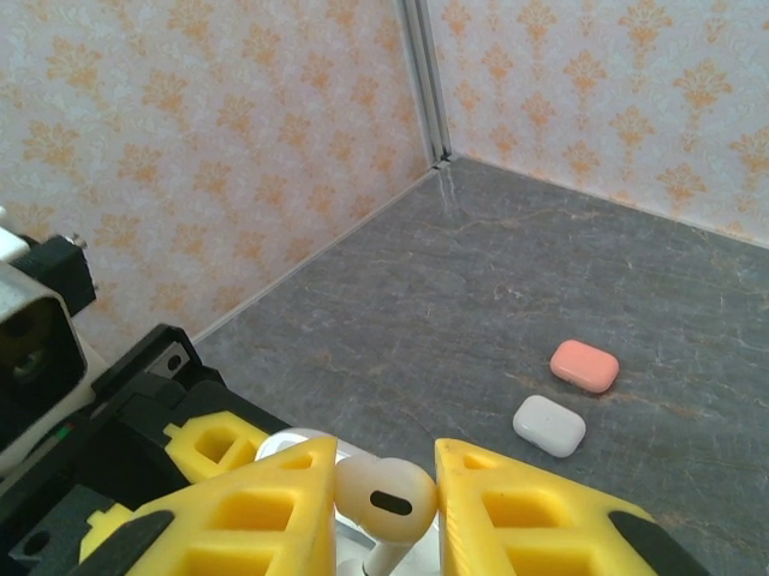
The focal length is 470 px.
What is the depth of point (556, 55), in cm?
62.0
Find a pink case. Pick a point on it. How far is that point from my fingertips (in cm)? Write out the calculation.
Where the fingertips would meet: pixel (391, 460), depth: about 9.3 cm
Pink case: pixel (585, 365), depth: about 45.5 cm
Forward = object depth - fingertip depth = 45.5 - 9.3 = 36.2 cm
Right of the fingertips: about 19.1 cm
Down from the fingertips: about 4.4 cm
Distance = sqrt(forward^2 + right^2 + down^2) = sqrt(36.2^2 + 19.1^2 + 4.4^2) = 41.2 cm
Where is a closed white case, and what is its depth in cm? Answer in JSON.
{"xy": [549, 426], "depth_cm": 42.0}
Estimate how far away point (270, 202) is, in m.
0.736
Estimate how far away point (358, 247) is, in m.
0.719
